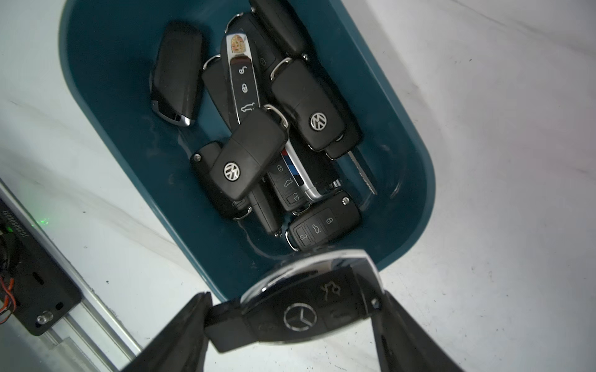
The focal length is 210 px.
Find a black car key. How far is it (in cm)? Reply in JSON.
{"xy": [330, 220], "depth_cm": 18.1}
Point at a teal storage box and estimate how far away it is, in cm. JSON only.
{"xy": [110, 31], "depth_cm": 14.7}
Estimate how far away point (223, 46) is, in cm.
15.8
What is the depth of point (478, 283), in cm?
20.1
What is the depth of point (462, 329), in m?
0.207
